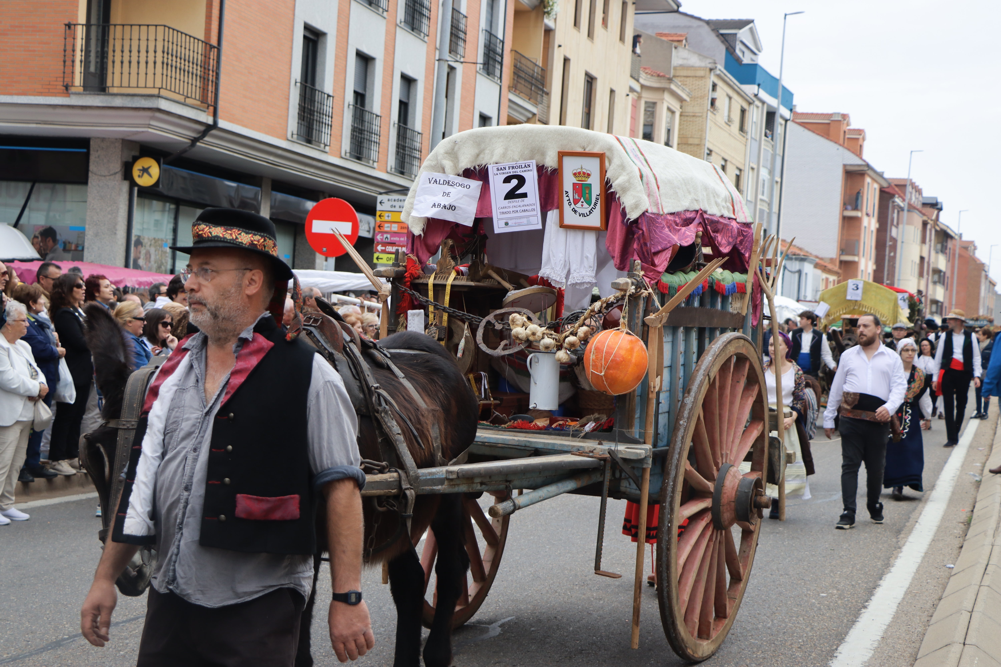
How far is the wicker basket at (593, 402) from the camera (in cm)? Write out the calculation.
Edge pixels: (578, 402), (614, 402)
Actual size ≈ 20.2 cm
Size in the image = 614 - 578 = 36 px
Focal length ≈ 960 px
Distance = focal length · actual size / size in the image = 960 · 20.2 / 36 = 538.7 cm
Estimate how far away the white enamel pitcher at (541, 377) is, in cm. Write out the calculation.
Edge pixels: (543, 351), (543, 409)
Actual size ≈ 30.6 cm
Size in the image = 409 - 351 = 58 px
Distance = focal length · actual size / size in the image = 960 · 30.6 / 58 = 506.5 cm
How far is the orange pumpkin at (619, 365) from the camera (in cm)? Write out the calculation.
Edge pixels: (615, 329), (615, 395)
Actual size ≈ 29.9 cm
Size in the image = 395 - 329 = 66 px
Distance = focal length · actual size / size in the image = 960 · 29.9 / 66 = 434.9 cm
